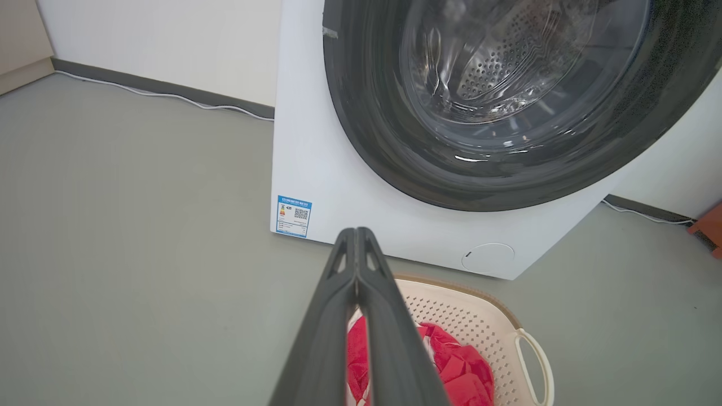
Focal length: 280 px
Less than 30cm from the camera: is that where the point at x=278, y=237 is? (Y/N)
N
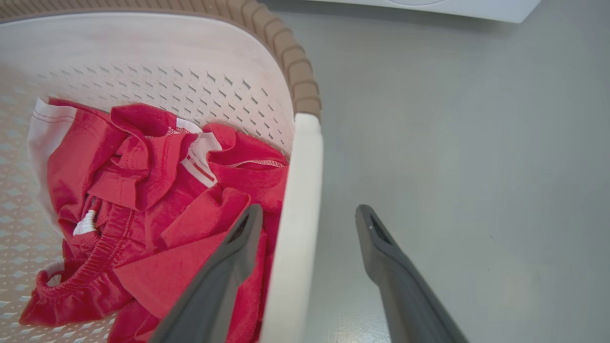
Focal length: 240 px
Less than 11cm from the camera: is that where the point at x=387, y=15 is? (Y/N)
N
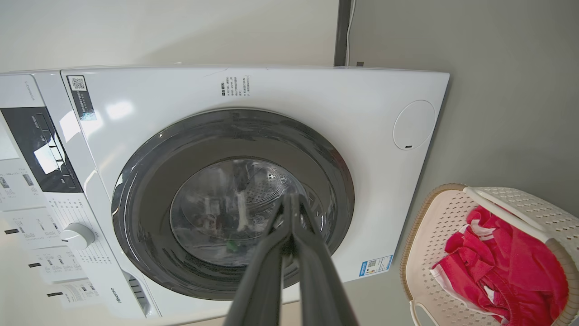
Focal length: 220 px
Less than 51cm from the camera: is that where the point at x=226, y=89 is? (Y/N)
Y
